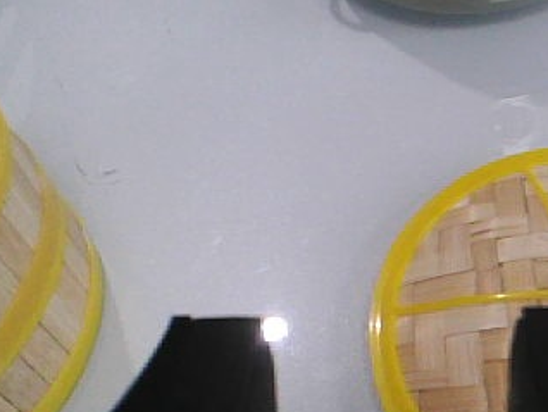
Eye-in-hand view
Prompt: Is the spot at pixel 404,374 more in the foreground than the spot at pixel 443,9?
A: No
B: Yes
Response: B

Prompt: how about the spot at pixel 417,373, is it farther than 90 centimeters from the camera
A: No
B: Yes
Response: A

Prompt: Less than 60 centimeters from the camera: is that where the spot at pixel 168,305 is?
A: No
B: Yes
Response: B

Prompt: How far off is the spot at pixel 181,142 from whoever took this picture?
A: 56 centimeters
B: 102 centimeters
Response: A

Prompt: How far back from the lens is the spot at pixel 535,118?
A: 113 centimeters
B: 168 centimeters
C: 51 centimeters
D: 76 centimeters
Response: C

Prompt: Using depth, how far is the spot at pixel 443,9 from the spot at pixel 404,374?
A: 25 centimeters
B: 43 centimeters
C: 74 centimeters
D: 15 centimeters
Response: A

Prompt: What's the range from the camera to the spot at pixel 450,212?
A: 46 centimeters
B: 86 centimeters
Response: A

